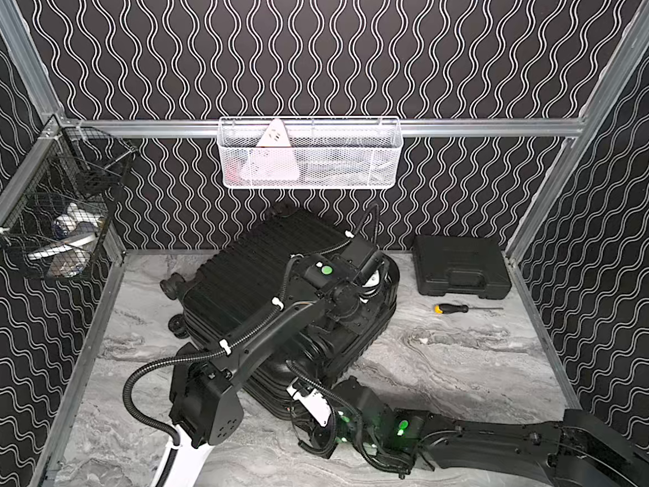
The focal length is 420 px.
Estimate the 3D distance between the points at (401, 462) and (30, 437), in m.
0.756
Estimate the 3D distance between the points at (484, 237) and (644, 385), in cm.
56.9
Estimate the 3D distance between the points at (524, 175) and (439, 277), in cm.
33.9
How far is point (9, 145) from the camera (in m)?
0.805
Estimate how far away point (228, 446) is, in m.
0.872
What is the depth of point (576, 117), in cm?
94.7
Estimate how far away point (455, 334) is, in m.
1.051
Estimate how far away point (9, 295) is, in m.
0.799
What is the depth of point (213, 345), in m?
0.539
